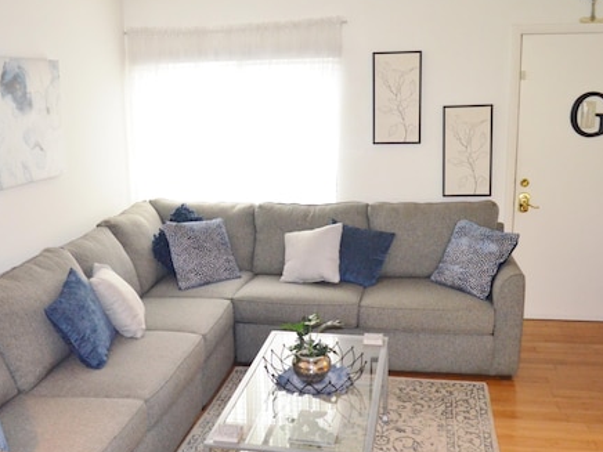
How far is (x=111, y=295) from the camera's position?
372cm

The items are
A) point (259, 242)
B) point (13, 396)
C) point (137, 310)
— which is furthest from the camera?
point (259, 242)

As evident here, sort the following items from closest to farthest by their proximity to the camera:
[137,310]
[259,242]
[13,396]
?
[13,396] → [137,310] → [259,242]

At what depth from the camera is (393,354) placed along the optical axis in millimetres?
4473

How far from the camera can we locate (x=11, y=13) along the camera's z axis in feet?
13.0

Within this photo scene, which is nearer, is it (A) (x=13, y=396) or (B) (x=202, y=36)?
(A) (x=13, y=396)

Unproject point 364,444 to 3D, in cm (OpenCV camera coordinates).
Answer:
(24, 85, 284)

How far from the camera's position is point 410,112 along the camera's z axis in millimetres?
5335

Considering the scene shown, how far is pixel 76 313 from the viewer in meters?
3.41

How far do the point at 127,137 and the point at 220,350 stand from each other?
7.09 feet

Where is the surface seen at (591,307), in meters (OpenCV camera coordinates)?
(2.09, 0.59, 5.44)

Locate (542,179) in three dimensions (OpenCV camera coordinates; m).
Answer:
(1.70, -0.33, 5.33)

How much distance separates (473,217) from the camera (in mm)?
4894

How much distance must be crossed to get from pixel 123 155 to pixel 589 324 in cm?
366

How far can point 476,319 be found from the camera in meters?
4.33

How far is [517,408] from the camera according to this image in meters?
4.06

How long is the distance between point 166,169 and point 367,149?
60.3 inches

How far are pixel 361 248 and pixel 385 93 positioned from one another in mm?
1229

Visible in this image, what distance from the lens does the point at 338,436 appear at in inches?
116

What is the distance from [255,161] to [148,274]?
131 cm

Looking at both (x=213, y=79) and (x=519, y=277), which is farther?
(x=213, y=79)

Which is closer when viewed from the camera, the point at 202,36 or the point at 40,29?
the point at 40,29

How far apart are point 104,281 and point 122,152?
206cm
